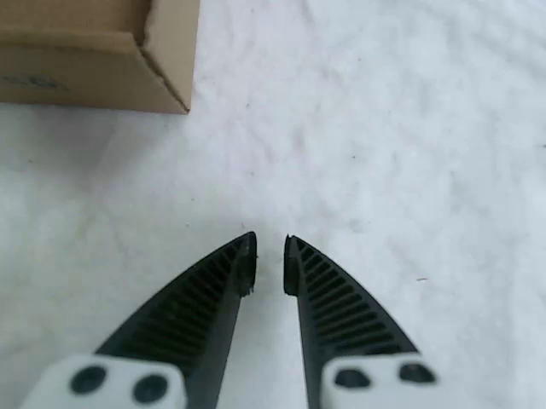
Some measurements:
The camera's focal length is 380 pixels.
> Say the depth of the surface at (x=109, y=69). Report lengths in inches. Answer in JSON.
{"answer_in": 4.5}
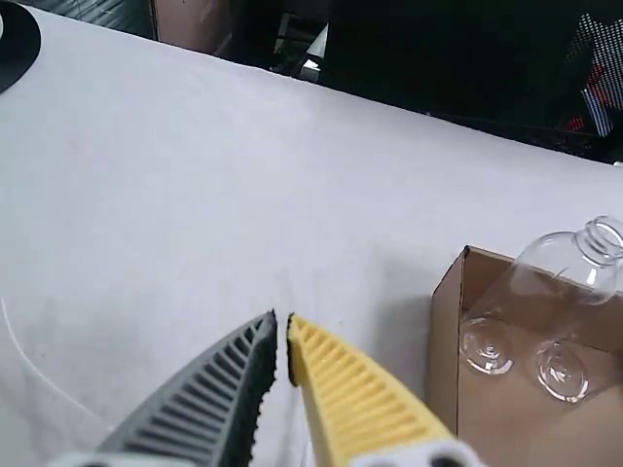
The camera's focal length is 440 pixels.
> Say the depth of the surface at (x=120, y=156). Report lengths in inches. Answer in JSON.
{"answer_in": 12.6}
